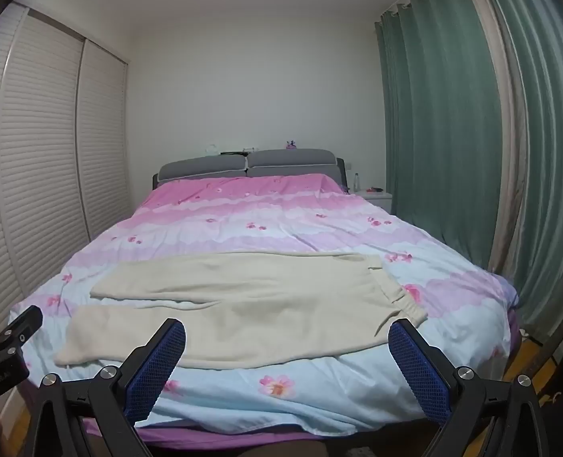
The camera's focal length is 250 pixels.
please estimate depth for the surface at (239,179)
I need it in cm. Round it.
198 cm

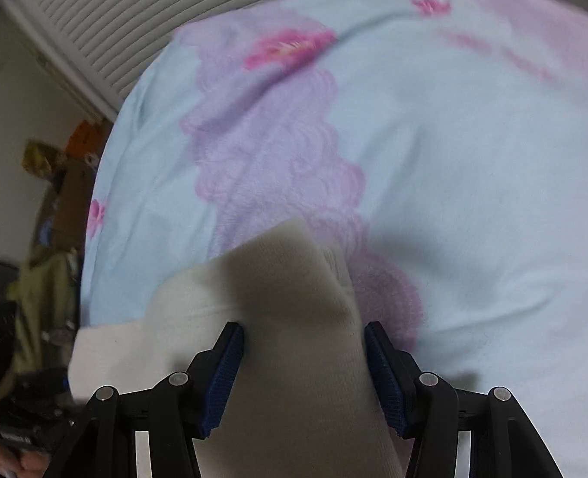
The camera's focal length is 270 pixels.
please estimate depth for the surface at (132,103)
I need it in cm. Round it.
25 cm

